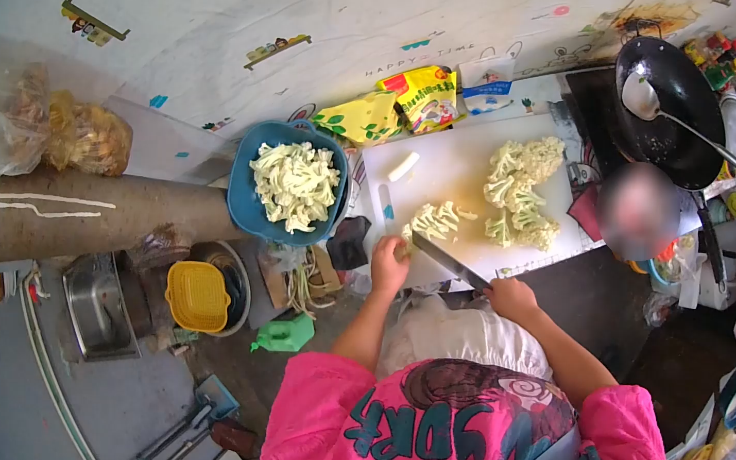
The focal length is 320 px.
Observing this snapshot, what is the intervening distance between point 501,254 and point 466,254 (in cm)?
7.7

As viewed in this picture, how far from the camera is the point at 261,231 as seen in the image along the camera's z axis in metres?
0.57

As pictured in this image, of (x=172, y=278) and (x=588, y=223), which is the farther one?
(x=172, y=278)

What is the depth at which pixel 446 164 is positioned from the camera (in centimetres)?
64.8

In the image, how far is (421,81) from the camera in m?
0.54

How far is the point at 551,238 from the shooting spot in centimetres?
56.0

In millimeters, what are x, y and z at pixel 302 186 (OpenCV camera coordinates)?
(-122, -80, 580)

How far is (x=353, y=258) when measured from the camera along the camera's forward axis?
0.69 meters

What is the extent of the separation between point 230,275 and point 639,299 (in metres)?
1.85

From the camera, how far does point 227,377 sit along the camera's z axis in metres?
1.60

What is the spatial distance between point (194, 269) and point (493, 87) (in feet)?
3.48

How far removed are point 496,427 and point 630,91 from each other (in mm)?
643

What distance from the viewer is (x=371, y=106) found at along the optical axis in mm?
528

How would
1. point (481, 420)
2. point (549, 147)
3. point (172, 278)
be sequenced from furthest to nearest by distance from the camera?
point (172, 278)
point (549, 147)
point (481, 420)

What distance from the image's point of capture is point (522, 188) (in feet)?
1.89

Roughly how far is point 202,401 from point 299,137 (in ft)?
5.75

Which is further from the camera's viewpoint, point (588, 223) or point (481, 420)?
point (588, 223)

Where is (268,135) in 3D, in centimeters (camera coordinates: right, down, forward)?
(-19.3, -17.8, 56.5)

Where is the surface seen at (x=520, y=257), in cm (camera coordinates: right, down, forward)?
(33.0, 6.2, 63.4)

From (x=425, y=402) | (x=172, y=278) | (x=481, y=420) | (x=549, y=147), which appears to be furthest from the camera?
(x=172, y=278)

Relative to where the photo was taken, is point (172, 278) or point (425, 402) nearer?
point (425, 402)

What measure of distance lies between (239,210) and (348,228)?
24.4 cm

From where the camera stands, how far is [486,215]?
2.064ft
